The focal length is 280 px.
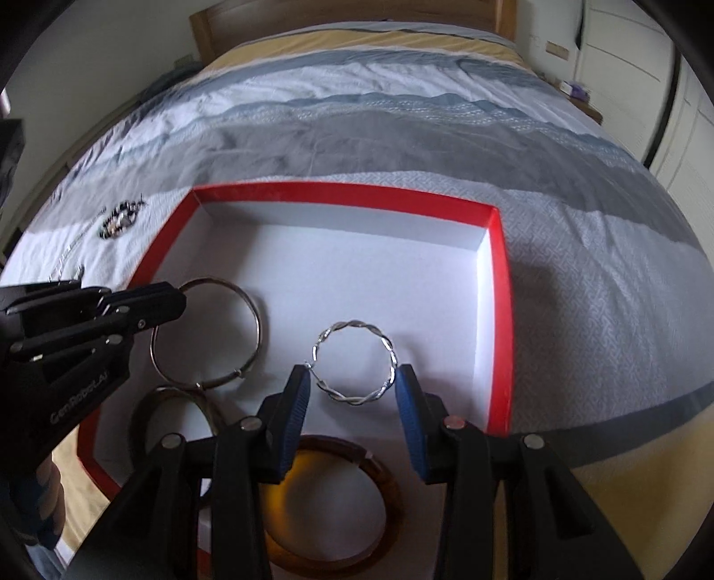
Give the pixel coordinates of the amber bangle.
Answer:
(330, 504)

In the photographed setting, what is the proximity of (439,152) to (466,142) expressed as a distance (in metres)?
0.046

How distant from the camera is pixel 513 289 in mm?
143

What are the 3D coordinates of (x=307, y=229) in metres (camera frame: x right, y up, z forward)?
(-0.030, 0.047, 0.178)

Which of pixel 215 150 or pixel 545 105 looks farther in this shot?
pixel 545 105

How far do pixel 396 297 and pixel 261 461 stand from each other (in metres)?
0.109

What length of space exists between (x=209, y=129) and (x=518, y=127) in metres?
0.451

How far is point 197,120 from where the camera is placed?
382mm

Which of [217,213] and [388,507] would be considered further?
[217,213]

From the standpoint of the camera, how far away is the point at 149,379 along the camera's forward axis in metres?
0.136

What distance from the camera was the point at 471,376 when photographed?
0.123 metres

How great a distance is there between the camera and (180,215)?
16.1 centimetres

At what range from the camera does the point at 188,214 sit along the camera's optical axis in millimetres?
168

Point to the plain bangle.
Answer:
(210, 333)

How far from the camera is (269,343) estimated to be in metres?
0.144

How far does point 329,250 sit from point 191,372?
0.114 m

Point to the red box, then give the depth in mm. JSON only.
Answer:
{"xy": [502, 312], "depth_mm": 104}

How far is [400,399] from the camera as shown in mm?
107

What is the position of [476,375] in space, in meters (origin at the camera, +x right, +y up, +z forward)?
(0.060, -0.037, 0.121)

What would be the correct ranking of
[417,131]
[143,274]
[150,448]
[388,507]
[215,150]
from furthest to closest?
1. [215,150]
2. [417,131]
3. [143,274]
4. [150,448]
5. [388,507]

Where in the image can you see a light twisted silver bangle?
[357,364]
